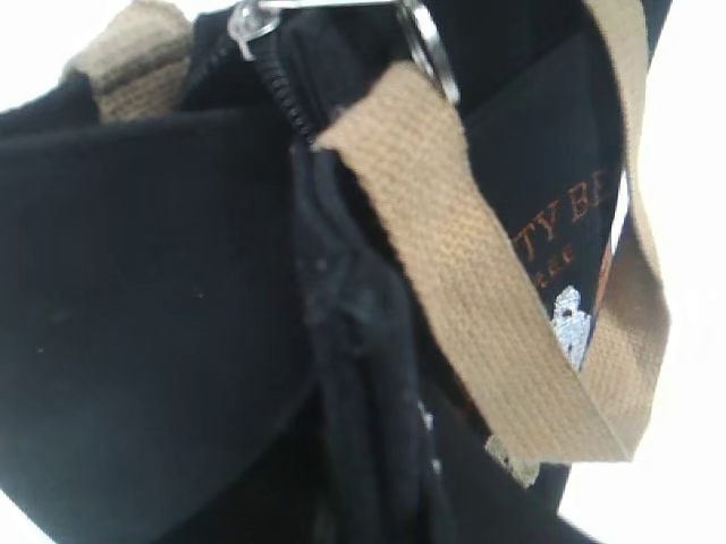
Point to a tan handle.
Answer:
(454, 251)

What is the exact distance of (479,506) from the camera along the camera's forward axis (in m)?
0.07

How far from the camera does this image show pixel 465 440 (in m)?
0.09

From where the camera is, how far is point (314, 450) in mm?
83

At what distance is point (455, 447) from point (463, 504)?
0.01m

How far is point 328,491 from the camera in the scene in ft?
0.24

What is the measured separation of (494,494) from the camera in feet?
0.24

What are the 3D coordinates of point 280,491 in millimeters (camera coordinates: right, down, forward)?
(-11, 31, 72)

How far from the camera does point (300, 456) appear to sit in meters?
0.08

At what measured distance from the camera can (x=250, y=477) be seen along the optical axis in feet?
0.25

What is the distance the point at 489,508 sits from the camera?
0.226 ft

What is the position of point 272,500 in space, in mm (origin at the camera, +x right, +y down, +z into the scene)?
(-11, 31, 70)
